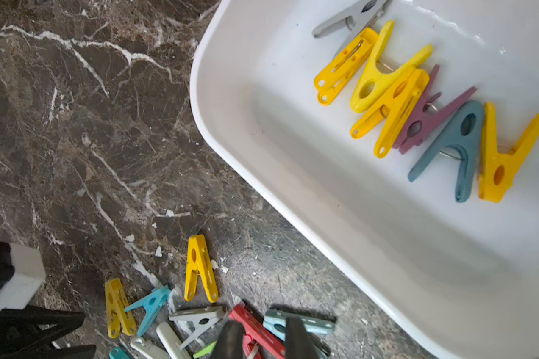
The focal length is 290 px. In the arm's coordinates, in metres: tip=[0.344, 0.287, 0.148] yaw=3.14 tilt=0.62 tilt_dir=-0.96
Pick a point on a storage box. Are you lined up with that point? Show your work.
Storage box: pixel (256, 180)
Going straight down, the gripper lands at: (264, 334)
Error right in the picture ≈ -0.032 m
Error up in the picture ≈ 0.048 m
Picture right, in the arm's axes = (cos(yaw), sin(yaw)) = (cos(3.14), sin(3.14)) = (-1.000, 0.002)
Picture up, in the arm's axes = (-sin(yaw), cos(yaw)) = (-0.002, -1.000)
Move = error right × picture right + error up × picture up = -0.032 × (-1.000, 0.002) + 0.048 × (-0.002, -1.000) = (0.032, -0.048) m
Goal = tip + move = (0.344, 0.287) + (0.032, -0.048) = (0.376, 0.239) m
Length of the move = √(0.032² + (-0.048)²) = 0.058 m
Lined up (within 0.02 m)? 0.058 ≥ 0.02, so no
